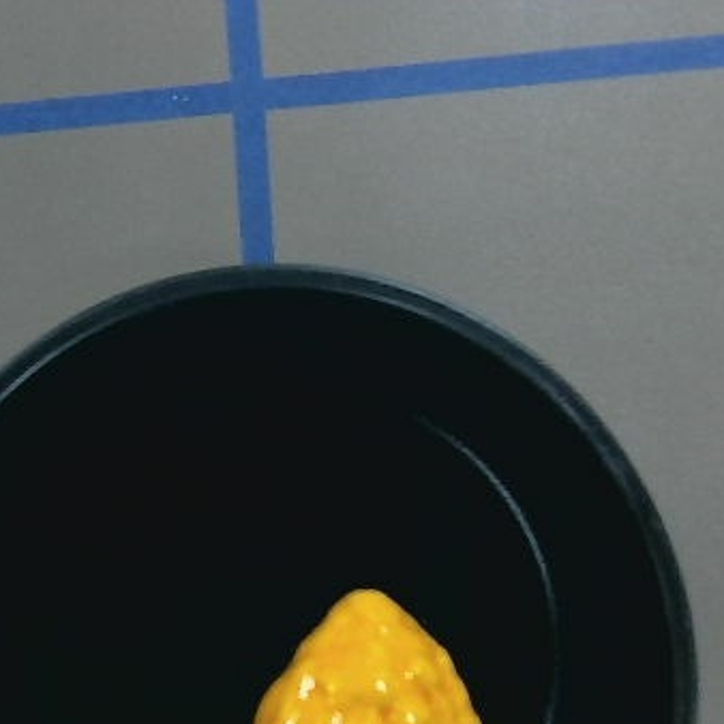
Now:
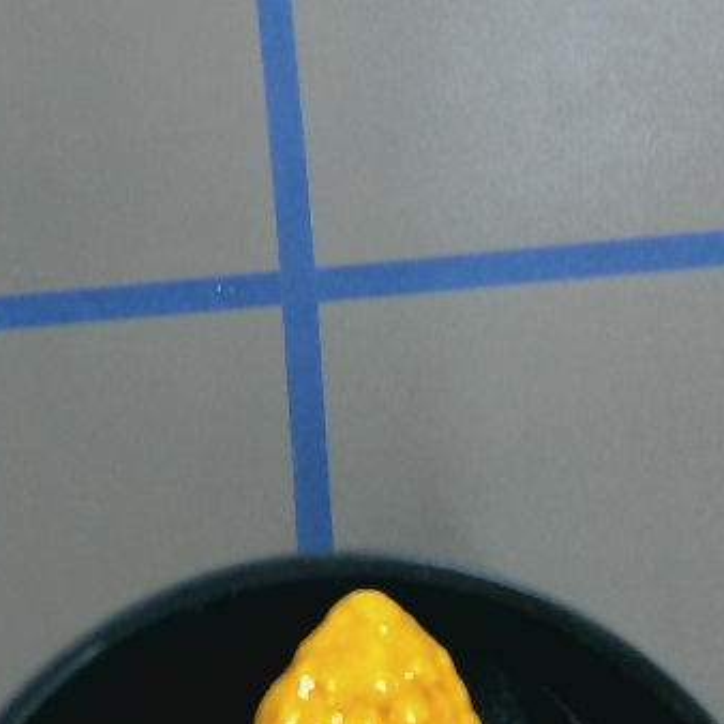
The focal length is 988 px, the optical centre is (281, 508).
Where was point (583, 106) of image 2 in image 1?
out of view
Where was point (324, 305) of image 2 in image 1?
[271, 112]
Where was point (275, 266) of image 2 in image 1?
[226, 77]
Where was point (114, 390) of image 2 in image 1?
[78, 192]
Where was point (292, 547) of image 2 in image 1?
hidden
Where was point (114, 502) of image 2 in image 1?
[78, 294]
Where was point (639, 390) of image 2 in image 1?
[558, 190]
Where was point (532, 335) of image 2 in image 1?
[461, 139]
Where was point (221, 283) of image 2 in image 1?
[177, 93]
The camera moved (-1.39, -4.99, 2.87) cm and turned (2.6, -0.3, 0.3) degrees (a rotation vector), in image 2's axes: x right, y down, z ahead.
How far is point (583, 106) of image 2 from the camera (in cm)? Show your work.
In image 1: out of view, so can't triangulate
Estimated depth ≈ 27.9 cm
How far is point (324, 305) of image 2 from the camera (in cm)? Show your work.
In image 1: (271, 112)
Lens distortion: small
Corrected for the turn = (271, 112) rotated by (-2.6, 0.3, -0.3) degrees = (274, 163)
Disparity in y = 163 - 305 = -142 px
Pixels from centre = 163 - 508 = -345 px
Depth = (focal length * move down - pixels from centre * move ahead) / disparity = (988 * (-4.99) - (-345) * 2.87) / (-142) = (-4930.12 - (-990.15)) / (-142) = -3939.97 / (-142) = 27.7 cm
